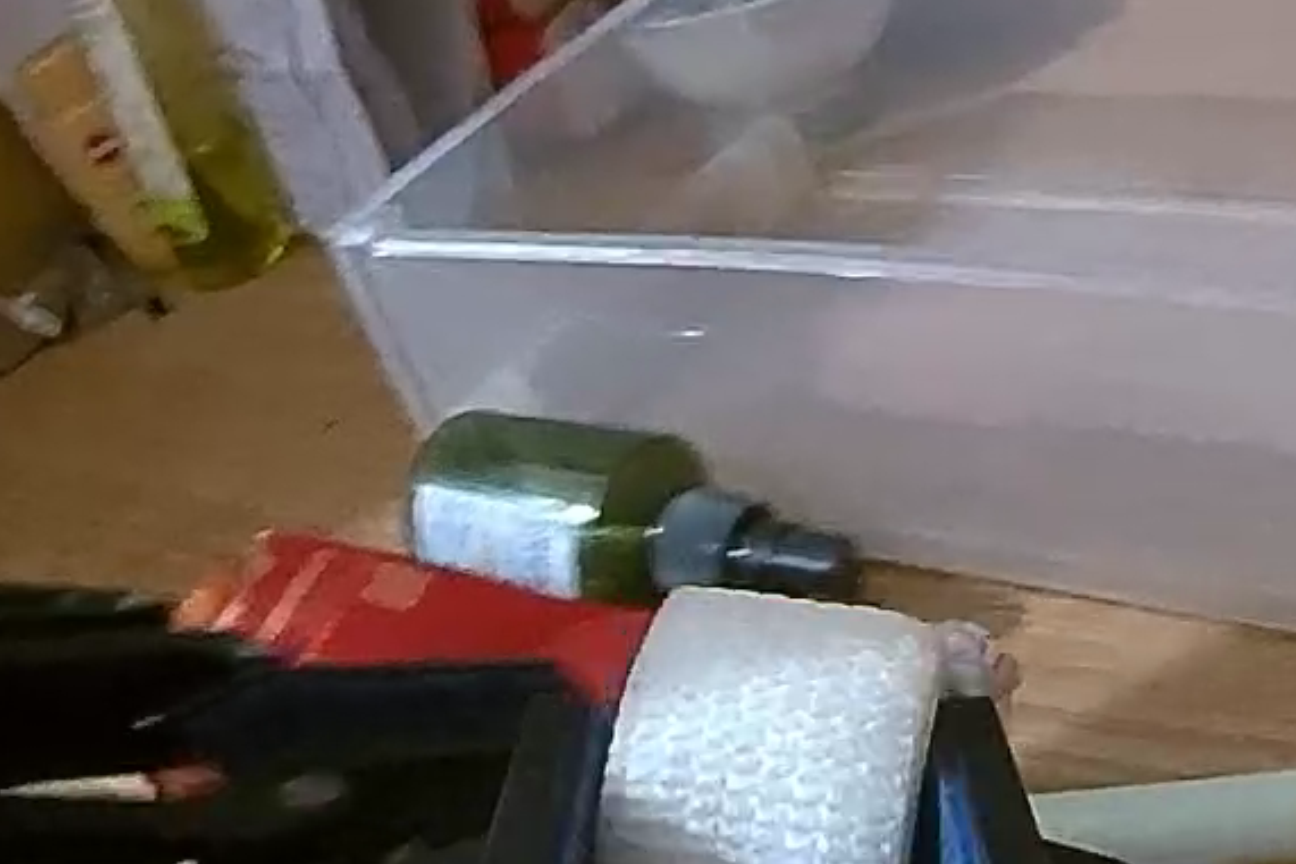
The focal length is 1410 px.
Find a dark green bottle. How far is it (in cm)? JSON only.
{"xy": [550, 504], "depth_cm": 26.3}
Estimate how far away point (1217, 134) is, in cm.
34.8
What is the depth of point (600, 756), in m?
0.11
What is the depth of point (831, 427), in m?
0.26
